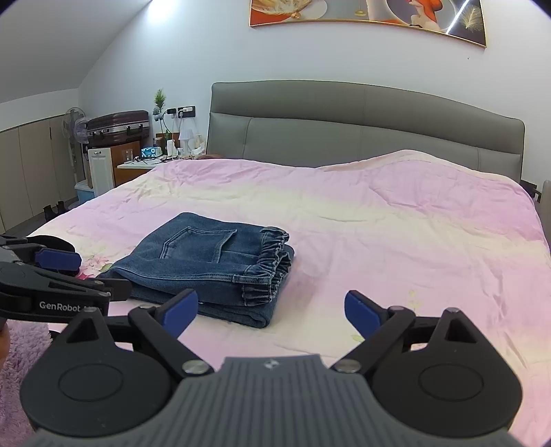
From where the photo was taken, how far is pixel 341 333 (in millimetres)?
391

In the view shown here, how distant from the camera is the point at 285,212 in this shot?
2.589 feet

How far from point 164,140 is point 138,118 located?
1.160 feet

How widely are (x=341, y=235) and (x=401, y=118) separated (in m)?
0.921

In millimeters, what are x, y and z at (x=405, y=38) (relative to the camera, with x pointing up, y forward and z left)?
(1154, 1057, -760)

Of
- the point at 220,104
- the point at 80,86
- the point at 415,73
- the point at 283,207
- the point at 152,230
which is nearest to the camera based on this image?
the point at 152,230

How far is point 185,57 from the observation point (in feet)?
5.478

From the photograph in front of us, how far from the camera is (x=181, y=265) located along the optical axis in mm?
462

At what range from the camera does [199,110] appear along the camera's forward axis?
1.825 m

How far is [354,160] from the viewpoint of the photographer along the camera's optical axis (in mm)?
1256

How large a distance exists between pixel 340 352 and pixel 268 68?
172.7 centimetres

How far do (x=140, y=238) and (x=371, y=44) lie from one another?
5.166ft

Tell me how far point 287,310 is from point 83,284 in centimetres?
35.0

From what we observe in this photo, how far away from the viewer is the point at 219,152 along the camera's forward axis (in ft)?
5.308

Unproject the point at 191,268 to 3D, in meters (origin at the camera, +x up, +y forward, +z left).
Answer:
(-0.065, 0.448, 0.156)

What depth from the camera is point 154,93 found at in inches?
75.54

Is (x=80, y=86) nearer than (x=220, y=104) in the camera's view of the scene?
No

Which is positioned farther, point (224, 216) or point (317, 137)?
point (317, 137)

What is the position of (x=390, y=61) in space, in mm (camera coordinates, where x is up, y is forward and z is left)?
(1013, 1161, -670)

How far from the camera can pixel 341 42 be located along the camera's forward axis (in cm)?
123.2

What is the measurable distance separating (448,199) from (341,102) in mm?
811

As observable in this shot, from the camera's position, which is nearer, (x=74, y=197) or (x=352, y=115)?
(x=352, y=115)

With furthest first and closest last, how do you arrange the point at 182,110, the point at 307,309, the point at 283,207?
the point at 182,110, the point at 283,207, the point at 307,309
